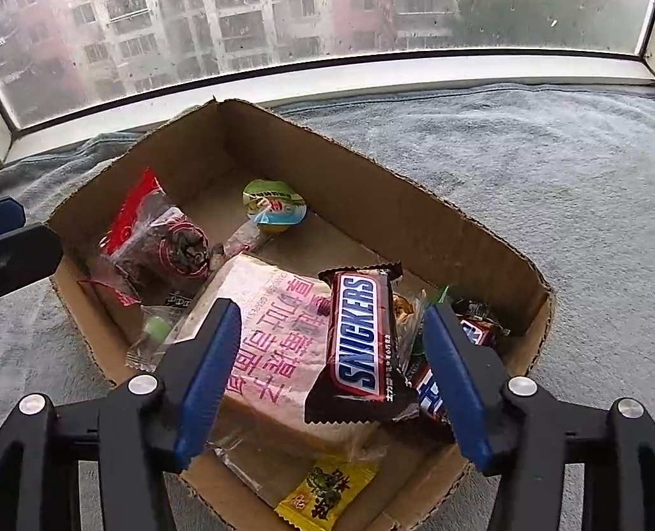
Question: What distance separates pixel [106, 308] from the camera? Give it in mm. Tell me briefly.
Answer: 227 mm, roughly.

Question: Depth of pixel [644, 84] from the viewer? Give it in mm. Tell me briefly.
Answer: Approximately 354 mm.

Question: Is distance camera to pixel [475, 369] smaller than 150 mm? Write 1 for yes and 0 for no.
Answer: 1

